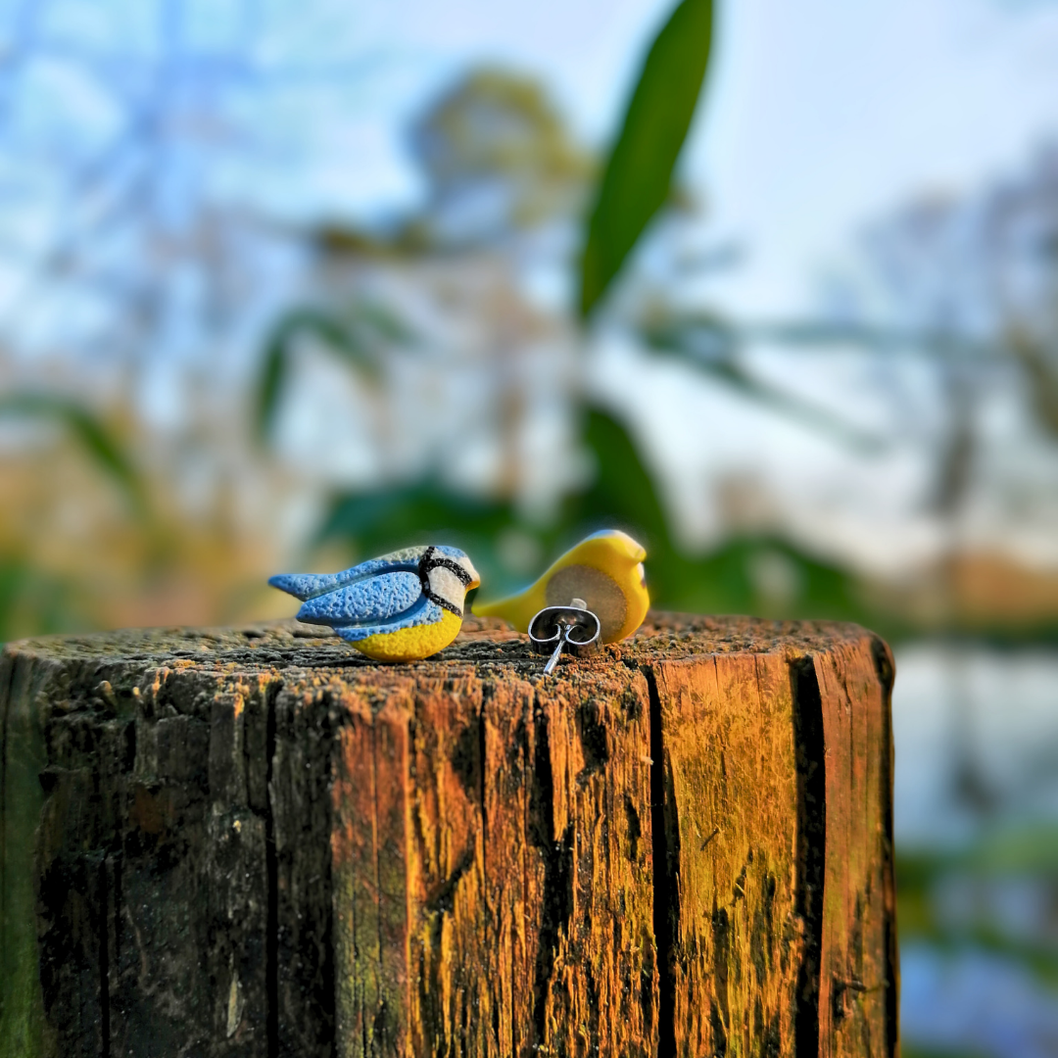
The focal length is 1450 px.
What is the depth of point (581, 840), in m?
0.109
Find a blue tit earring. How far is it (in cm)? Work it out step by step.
Location: (389, 601)
Endpoints: (273, 586), (480, 582)
Span in the image = √((480 - 273)² + (586 - 582)²) = 207 px
True span ≈ 1.7 cm
Distance from the camera = focal length × true span / span in the image = 1450 × 1.7 / 207 = 11.9 cm
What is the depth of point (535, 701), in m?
0.108
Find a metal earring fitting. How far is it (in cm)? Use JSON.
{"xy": [563, 631], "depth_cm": 12.4}
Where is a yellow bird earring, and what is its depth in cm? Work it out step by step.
Location: (581, 597)
Endpoints: (519, 631), (643, 565)
Span in the image = √((643 - 519)² + (631 - 565)²) = 140 px
True span ≈ 1.2 cm
Distance from the camera = focal length × true span / span in the image = 1450 × 1.2 / 140 = 12.4 cm
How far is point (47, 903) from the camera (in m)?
0.114
